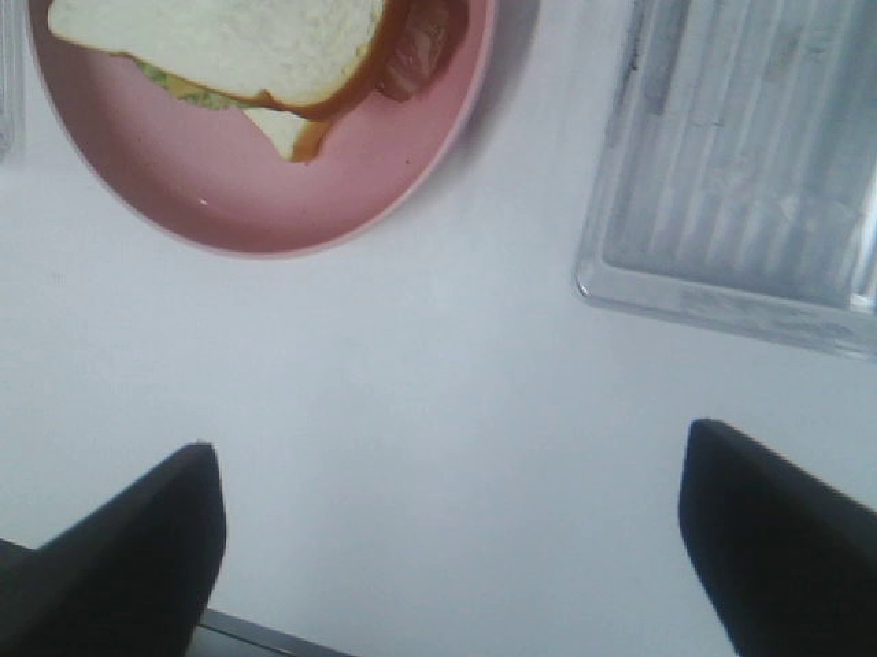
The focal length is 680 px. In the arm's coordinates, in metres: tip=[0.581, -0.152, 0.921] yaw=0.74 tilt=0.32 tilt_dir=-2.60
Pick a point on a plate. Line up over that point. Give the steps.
Plate: pixel (196, 170)
Where the gripper would land: (562, 254)
Error right in the image ≈ -0.169 m
Error up in the image ≈ 0.028 m
Image right, in the arm's axes = (cos(yaw), sin(yaw)) = (cos(0.74), sin(0.74)) = (0.738, 0.674)
Image up, in the arm's axes = (-sin(yaw), cos(yaw)) = (-0.674, 0.738)
Move = error right × image right + error up × image up = -0.169 × (0.738, 0.674) + 0.028 × (-0.674, 0.738) = (-0.144, -0.093) m
New position = tip + move = (0.581, -0.152) + (-0.144, -0.093) = (0.437, -0.245) m
Length of the move = √((-0.144)² + (-0.093)²) = 0.171 m
Lined up before the move (within 0.02 m)? 0.171 ≥ 0.02, so no
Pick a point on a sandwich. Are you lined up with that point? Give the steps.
Sandwich: pixel (291, 62)
Where the gripper would land: (562, 254)
Error right in the image ≈ -0.095 m
Error up in the image ≈ 0.074 m
Image right, in the arm's axes = (cos(yaw), sin(yaw)) = (cos(0.74), sin(0.74)) = (0.738, 0.674)
Image up, in the arm's axes = (-sin(yaw), cos(yaw)) = (-0.674, 0.738)
Move = error right × image right + error up × image up = -0.095 × (0.738, 0.674) + 0.074 × (-0.674, 0.738) = (-0.120, -0.009) m
New position = tip + move = (0.581, -0.152) + (-0.120, -0.009) = (0.461, -0.161) m
Length of the move = √((-0.120)² + (-0.009)²) = 0.120 m
Lined up (within 0.02 m)? 0.120 ≥ 0.02, so no
